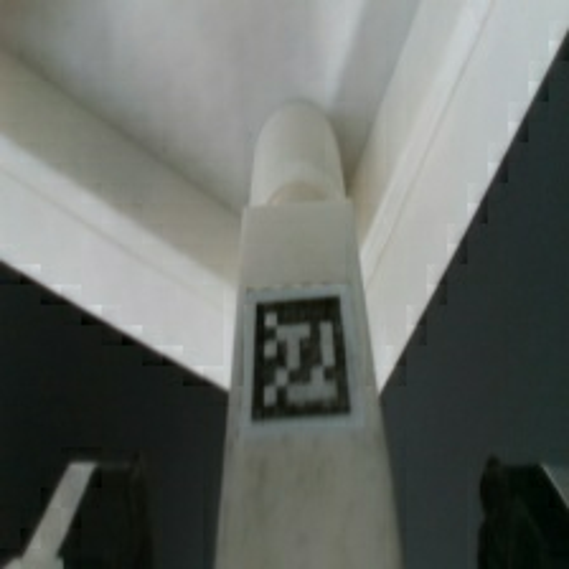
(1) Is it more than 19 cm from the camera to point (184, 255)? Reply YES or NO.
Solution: NO
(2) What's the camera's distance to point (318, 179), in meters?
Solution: Close to 0.119 m.
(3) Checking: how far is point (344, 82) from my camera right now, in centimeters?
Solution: Looks like 13.5 cm.
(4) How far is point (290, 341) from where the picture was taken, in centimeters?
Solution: Its depth is about 8.8 cm.
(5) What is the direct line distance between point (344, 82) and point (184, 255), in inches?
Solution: Close to 2.5 in.
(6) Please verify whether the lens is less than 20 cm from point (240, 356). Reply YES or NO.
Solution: YES
